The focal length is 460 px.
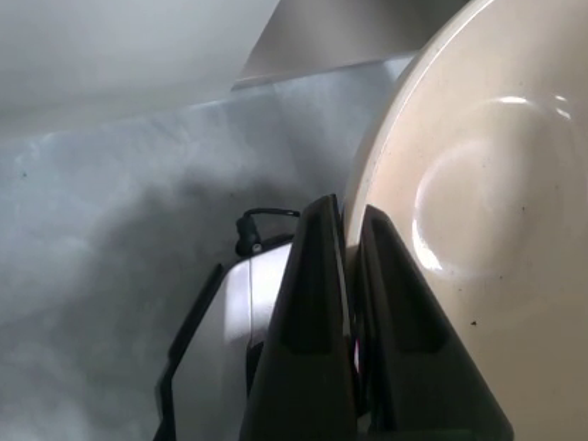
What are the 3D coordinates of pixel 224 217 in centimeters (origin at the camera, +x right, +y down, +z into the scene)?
(-11.2, -0.3, 75.9)

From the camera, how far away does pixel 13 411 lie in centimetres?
63.0

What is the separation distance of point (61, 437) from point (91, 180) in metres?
0.371

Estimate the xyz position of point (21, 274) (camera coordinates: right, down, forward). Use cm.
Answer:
(-37.7, 7.6, 64.7)

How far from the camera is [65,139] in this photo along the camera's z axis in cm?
68.6

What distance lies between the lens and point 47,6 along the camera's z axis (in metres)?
0.309

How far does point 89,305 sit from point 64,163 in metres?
0.209

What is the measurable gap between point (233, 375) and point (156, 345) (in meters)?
0.237

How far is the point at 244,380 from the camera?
0.522 meters

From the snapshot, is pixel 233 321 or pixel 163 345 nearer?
pixel 233 321

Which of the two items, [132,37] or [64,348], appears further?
[64,348]

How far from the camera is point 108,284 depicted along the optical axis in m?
0.687

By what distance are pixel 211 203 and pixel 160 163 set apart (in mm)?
99

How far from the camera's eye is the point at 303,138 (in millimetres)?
822

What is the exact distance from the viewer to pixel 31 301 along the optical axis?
64.9cm

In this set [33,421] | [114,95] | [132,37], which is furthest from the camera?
[33,421]

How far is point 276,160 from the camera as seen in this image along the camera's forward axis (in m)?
0.800

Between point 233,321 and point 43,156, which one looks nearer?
point 233,321

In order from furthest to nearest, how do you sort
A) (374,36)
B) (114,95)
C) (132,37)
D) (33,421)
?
(374,36) → (33,421) → (114,95) → (132,37)

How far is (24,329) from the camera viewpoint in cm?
64.3

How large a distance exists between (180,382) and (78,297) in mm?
257

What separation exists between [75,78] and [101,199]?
303mm

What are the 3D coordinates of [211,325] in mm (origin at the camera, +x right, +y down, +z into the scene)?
(-91, 117, 511)
